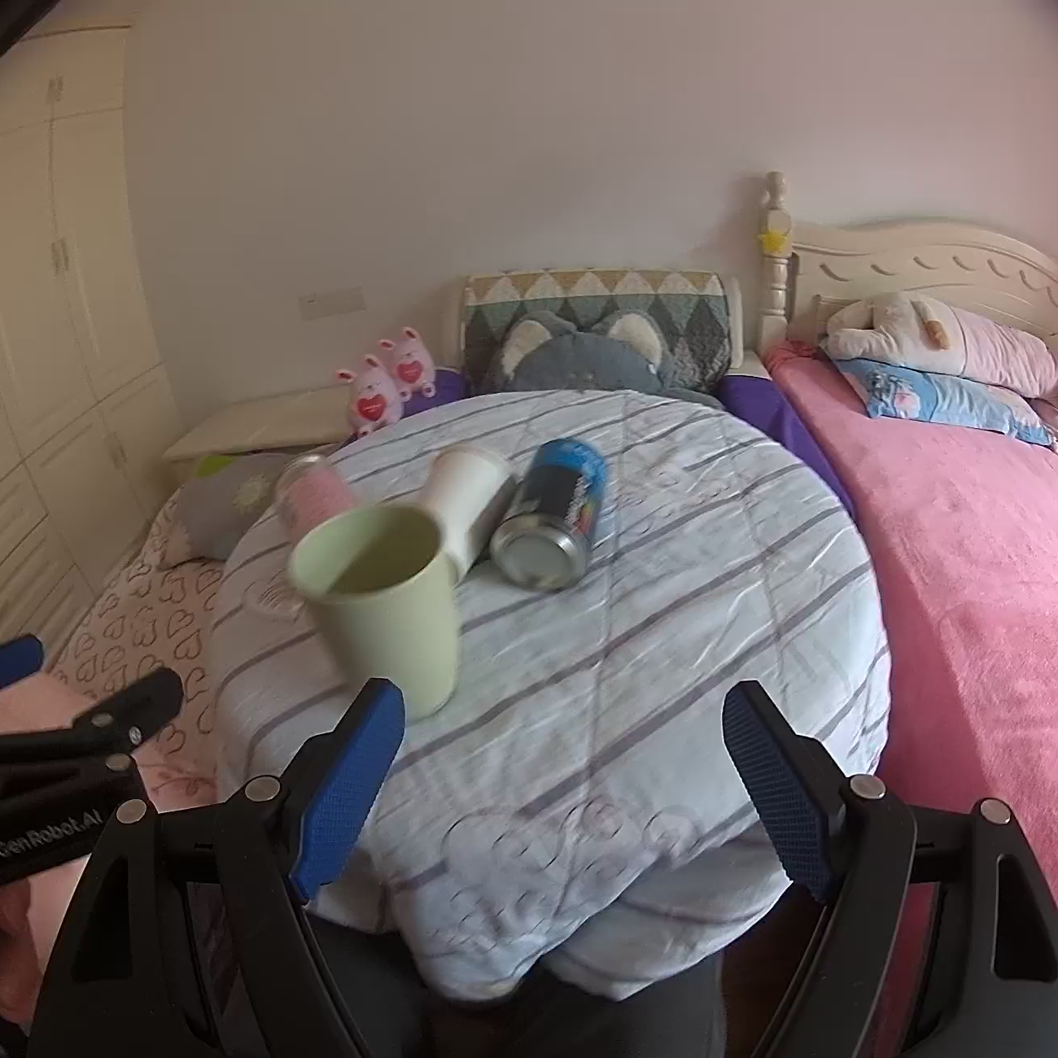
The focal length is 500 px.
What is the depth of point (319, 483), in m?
0.349
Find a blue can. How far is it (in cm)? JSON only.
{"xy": [555, 513], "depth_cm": 31.1}
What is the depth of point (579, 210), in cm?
109.1
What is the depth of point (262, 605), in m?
0.336
